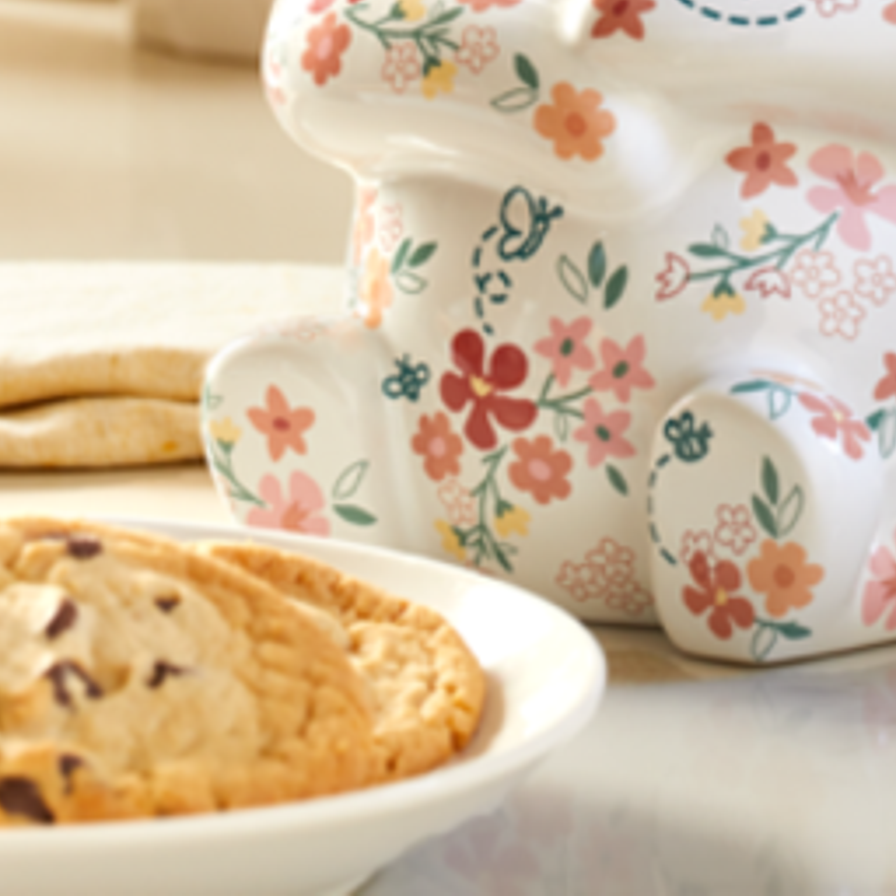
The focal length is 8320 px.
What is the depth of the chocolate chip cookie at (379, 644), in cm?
132.5
